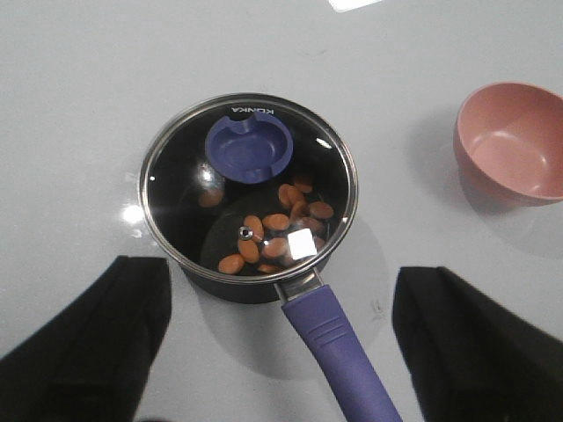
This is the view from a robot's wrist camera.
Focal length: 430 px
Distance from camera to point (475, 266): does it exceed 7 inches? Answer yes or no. Yes.
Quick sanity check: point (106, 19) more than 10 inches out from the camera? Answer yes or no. Yes.
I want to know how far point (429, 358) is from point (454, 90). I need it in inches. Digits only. 19.0
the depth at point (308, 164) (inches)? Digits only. 15.4
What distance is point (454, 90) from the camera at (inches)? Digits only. 20.0
